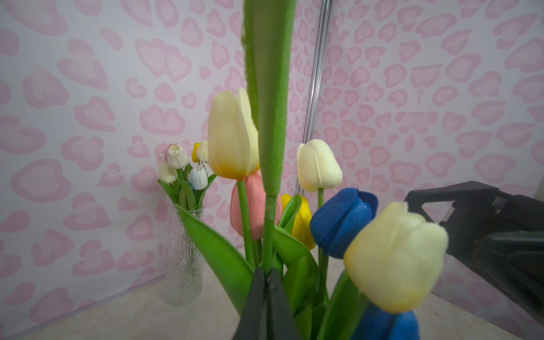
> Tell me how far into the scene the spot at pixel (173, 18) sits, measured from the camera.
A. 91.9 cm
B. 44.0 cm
B
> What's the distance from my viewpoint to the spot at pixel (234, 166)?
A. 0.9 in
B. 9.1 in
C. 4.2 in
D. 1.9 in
C
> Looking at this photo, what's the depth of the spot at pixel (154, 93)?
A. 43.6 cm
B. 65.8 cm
A
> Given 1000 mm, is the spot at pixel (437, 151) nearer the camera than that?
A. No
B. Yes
B
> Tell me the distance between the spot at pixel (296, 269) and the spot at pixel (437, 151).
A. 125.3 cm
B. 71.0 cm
B
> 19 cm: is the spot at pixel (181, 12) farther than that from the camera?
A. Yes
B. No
A
